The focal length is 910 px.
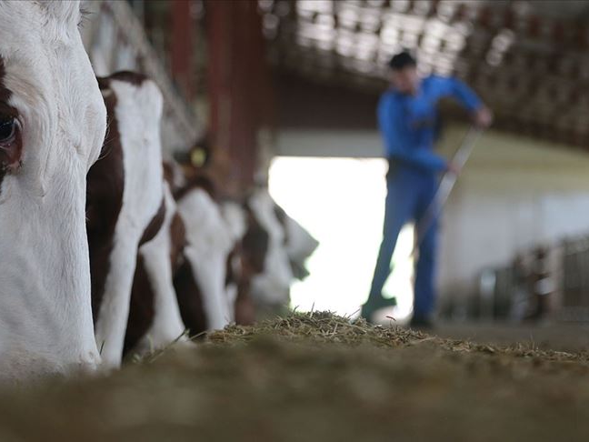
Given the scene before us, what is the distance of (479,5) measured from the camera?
18648mm

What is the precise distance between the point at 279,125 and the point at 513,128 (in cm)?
738

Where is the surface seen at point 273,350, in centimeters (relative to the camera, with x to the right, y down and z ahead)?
(-3, 18, 129)

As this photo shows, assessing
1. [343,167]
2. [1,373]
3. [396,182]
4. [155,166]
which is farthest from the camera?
[343,167]

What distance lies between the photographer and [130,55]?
18.4 ft

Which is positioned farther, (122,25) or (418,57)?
(418,57)

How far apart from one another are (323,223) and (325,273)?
299 inches

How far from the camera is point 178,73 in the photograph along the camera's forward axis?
8503 millimetres

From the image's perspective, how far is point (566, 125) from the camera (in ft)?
91.1

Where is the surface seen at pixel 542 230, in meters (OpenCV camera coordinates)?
(7.90, 0.30, 29.51)

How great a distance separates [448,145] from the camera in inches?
1135

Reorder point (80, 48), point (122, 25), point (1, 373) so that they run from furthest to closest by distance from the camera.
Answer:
point (122, 25)
point (80, 48)
point (1, 373)

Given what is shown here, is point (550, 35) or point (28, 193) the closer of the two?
point (28, 193)

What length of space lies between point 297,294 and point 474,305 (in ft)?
50.1

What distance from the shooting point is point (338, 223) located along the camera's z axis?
29141 millimetres

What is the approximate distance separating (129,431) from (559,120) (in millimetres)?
27894

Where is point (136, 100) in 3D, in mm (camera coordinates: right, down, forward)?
(-547, -418, 3155)

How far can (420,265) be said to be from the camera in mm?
7339

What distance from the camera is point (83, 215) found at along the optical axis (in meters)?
1.94

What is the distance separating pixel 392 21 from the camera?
2128 centimetres

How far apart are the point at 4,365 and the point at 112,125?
131cm

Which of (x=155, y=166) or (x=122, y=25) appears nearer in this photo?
(x=155, y=166)

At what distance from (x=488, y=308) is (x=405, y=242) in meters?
4.96
